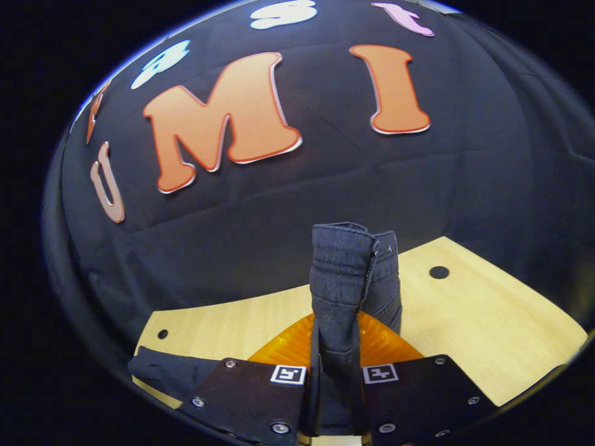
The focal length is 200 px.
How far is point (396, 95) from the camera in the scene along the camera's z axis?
1.250 ft

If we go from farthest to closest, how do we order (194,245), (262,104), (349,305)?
1. (194,245)
2. (262,104)
3. (349,305)

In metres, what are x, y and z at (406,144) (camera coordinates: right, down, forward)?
(0.287, -0.249, 0.441)

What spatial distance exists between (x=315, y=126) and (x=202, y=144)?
281mm

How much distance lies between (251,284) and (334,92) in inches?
25.81

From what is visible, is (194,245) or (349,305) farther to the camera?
(194,245)

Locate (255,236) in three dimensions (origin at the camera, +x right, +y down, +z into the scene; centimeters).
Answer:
(-11.2, 3.9, 51.7)

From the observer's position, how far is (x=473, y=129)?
41.0cm

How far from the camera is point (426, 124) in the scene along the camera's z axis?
1.362 ft

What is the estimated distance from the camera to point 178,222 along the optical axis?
50.9 cm

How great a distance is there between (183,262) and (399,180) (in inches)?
28.16

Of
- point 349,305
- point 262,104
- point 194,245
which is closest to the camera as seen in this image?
point 349,305

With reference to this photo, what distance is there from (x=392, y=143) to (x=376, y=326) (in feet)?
1.653

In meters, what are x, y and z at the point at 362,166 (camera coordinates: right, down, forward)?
(0.161, -0.165, 0.463)

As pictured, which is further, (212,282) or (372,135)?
(212,282)

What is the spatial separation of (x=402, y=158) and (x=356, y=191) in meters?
0.171

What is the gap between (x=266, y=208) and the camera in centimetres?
48.5

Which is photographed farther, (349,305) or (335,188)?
(335,188)

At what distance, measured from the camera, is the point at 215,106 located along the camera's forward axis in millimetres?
376

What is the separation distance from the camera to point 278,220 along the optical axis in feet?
1.644

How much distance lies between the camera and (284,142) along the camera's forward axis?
42.6 cm

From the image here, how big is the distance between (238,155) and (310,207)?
0.763ft

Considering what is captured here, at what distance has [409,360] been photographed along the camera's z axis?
0.055 m
